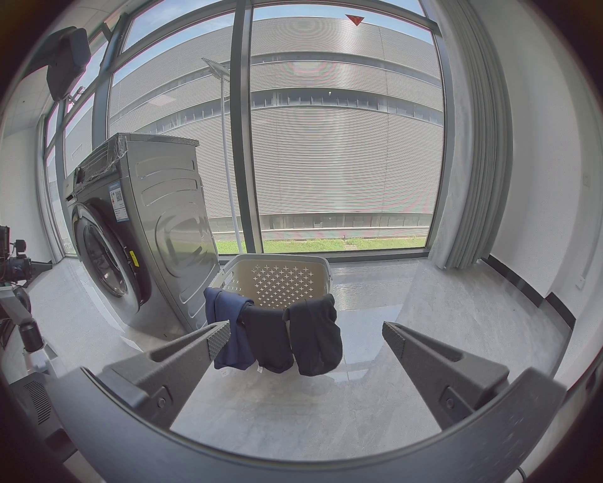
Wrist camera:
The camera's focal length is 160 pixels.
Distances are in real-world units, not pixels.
(1) Distance from point (370, 104) to point (181, 186)?
Solution: Approximately 1158 mm.
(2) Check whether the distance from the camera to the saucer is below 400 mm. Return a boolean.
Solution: I don't see the saucer anywhere in the frame.
(3) Point to a laundry basket, then give the depth in millimetres.
Solution: (277, 282), 674 mm
